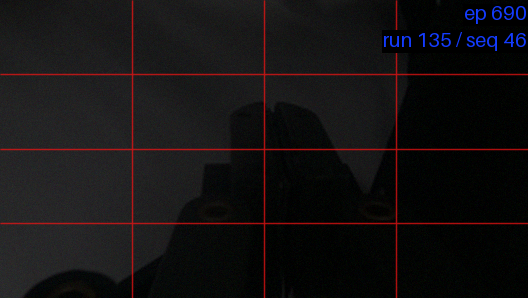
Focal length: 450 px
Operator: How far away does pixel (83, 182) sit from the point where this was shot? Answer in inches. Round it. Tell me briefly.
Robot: Along the camera's viewing axis, pixel (83, 182) is 5in out.
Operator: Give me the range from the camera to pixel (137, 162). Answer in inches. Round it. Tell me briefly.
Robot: Pixel (137, 162) sits 5in from the camera.
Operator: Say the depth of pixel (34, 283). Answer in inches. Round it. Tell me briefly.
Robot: The depth of pixel (34, 283) is 4in.
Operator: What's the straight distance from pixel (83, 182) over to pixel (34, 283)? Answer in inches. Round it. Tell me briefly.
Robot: The distance separating pixel (83, 182) and pixel (34, 283) is roughly 1in.
